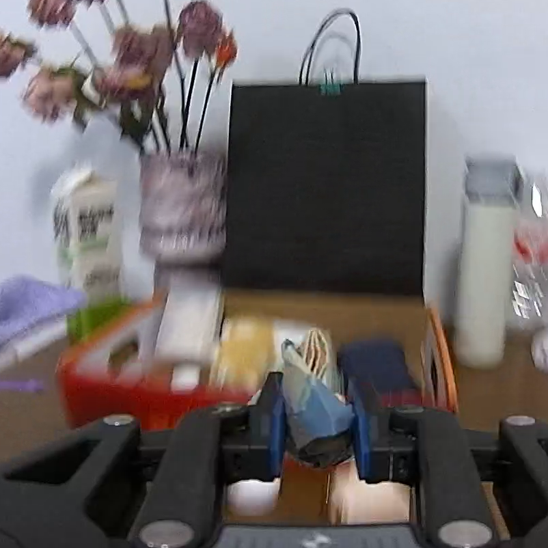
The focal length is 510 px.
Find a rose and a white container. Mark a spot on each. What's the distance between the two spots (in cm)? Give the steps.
Rose: at (3, 51), depth ≈ 55.3 cm
White container: at (485, 279), depth ≈ 53.7 cm
Gap in the image plane ≈ 68.8 cm
Depth gap = 55.3 − 53.7 = 1.6 cm
Total distance = √(gap in the image plane² + depth gap²) = √(68.8² + 1.6²) = 68.8 cm
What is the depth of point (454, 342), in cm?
58.3
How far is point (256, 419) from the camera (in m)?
0.102
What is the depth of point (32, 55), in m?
0.585
